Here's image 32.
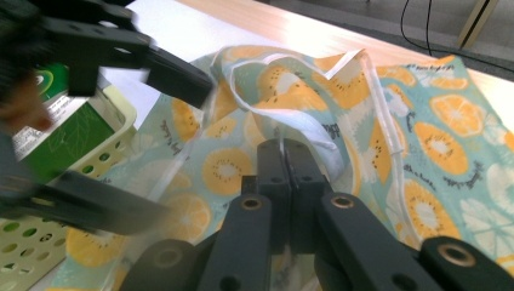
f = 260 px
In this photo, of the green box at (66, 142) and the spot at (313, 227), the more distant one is the green box at (66, 142).
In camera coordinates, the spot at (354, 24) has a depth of 151 cm.
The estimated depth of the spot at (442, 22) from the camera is 135 cm.
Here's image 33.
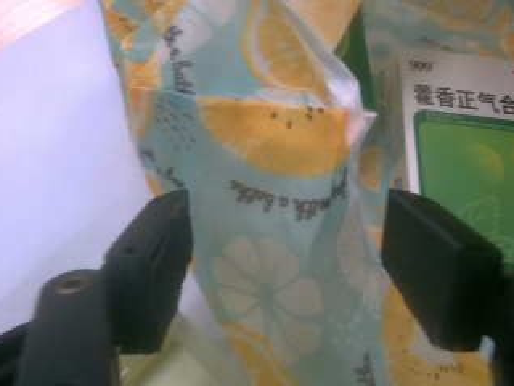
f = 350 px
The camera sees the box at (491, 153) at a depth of 21 cm.
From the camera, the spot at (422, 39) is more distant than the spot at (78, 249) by 7 cm.
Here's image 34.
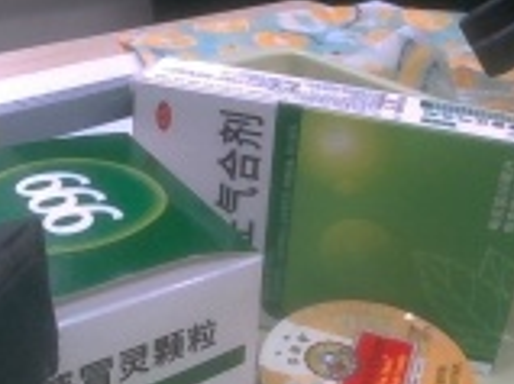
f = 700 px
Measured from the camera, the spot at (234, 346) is 19 cm away.
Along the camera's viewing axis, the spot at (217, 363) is 19 cm out.
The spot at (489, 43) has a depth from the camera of 42 cm.
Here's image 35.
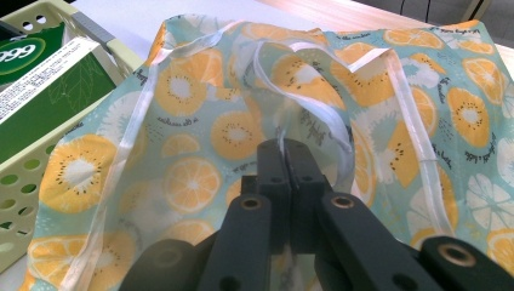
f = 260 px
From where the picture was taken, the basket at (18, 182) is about 17 cm away.
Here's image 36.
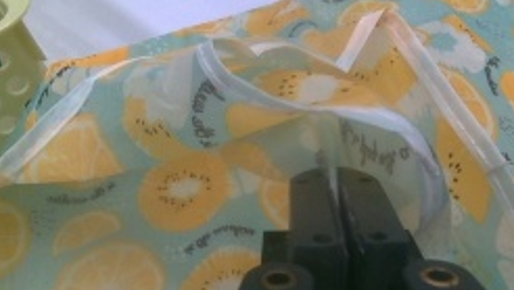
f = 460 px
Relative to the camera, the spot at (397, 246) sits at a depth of 8 cm.
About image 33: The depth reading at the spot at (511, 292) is 6 cm.
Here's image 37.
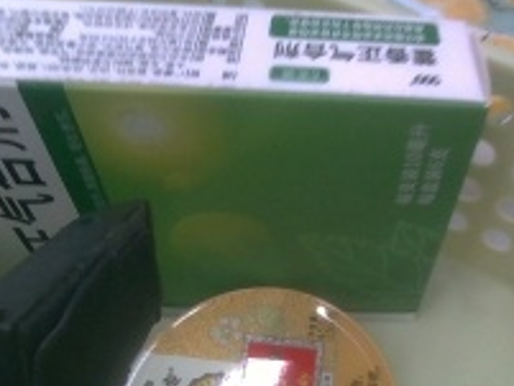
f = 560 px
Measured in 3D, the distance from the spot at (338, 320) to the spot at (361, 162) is 5 cm.
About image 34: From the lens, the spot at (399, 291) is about 25 cm away.
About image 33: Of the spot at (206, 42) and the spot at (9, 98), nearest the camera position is the spot at (206, 42).
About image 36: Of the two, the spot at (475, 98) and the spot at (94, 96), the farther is the spot at (475, 98).
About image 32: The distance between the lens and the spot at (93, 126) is 23 cm.
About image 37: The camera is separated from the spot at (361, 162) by 12 cm.
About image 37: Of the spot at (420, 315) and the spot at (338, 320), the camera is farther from the spot at (420, 315).
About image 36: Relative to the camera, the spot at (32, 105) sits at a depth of 22 cm.
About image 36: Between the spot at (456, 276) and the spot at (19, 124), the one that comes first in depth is the spot at (456, 276).
